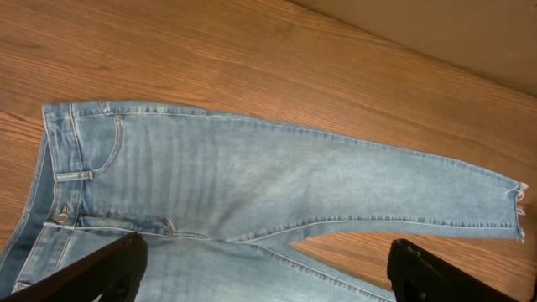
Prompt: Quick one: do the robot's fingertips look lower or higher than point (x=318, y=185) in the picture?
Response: lower

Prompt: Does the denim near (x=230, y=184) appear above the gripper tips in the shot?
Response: yes

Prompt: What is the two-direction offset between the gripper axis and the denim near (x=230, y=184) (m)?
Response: left by 0.068 m and down by 0.189 m

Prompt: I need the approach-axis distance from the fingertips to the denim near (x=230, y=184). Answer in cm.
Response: 33.0 cm

